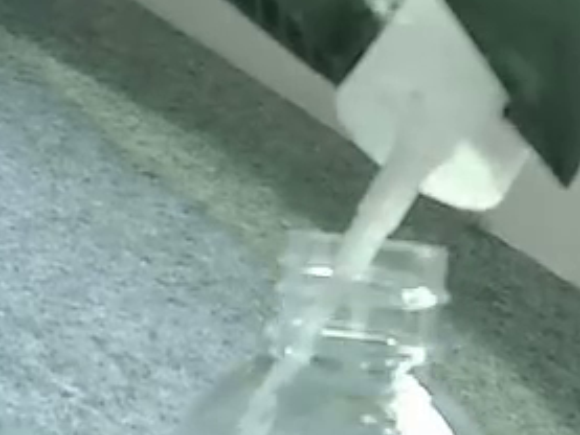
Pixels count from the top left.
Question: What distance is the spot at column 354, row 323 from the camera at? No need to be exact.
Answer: The camera is 113 millimetres from the spot at column 354, row 323.

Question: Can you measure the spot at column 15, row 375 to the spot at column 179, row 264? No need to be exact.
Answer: I'd say 106 millimetres.

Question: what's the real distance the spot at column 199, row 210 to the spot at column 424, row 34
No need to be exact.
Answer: Looks like 334 millimetres.

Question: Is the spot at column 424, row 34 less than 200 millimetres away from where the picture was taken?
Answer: Yes.

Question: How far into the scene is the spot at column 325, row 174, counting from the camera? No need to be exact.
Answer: About 521 millimetres from the camera.

